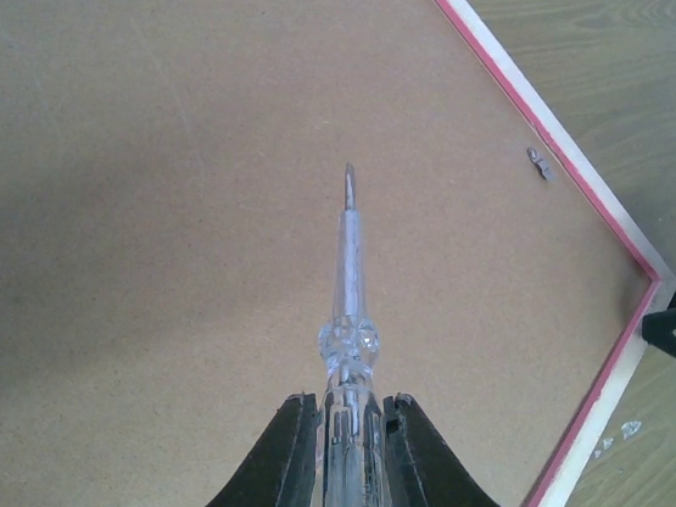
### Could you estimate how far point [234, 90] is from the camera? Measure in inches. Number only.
8.6

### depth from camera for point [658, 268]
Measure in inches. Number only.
12.6

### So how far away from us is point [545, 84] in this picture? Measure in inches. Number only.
12.4

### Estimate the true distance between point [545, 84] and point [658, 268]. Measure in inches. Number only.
5.8

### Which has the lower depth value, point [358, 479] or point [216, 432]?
point [358, 479]

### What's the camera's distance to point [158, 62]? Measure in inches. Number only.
8.1

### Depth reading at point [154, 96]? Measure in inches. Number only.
8.0

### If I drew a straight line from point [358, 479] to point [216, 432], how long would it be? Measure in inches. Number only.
5.5

